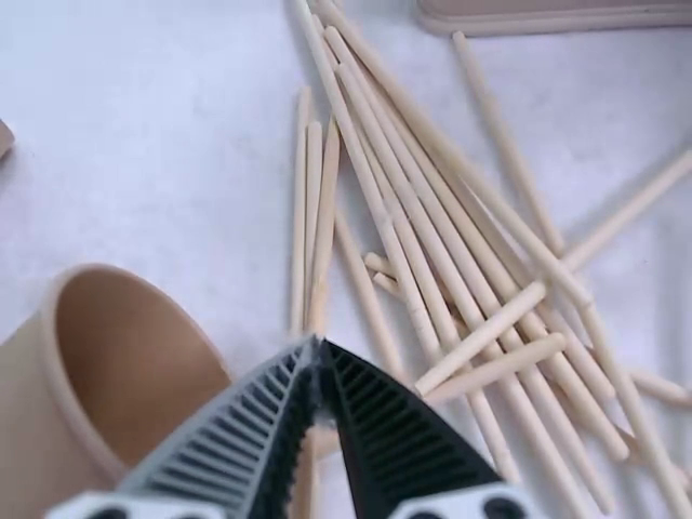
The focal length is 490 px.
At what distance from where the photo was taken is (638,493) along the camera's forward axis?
0.134 meters

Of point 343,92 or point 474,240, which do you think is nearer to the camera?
point 474,240

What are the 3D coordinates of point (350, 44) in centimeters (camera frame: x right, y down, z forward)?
(0.2, -8.6, 19.8)

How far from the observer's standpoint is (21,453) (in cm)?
10.2

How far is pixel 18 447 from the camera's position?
4.03 inches

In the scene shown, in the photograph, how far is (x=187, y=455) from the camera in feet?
0.287

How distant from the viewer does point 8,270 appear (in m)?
0.194

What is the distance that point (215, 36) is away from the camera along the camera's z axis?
0.218 meters

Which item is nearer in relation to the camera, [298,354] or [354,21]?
[298,354]

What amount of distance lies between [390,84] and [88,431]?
0.150m

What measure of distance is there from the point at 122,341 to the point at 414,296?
3.57 inches

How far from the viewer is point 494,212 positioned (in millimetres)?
157

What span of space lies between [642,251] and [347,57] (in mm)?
127

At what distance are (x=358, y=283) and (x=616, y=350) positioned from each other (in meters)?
0.082

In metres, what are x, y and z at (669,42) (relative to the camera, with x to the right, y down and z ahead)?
(0.119, -0.080, 0.179)

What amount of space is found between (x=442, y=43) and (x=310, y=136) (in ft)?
0.219

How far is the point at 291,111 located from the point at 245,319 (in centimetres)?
8.6

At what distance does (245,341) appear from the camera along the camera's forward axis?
0.168 metres

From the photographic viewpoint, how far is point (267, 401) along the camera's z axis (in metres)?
0.107

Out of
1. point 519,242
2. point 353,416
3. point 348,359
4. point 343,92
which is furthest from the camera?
point 343,92

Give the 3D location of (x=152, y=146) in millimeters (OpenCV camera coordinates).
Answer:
(-80, -46, 203)

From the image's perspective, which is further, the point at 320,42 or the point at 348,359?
the point at 320,42

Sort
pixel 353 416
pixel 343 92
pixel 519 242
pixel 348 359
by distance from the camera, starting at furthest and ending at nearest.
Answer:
pixel 343 92 > pixel 519 242 > pixel 348 359 > pixel 353 416
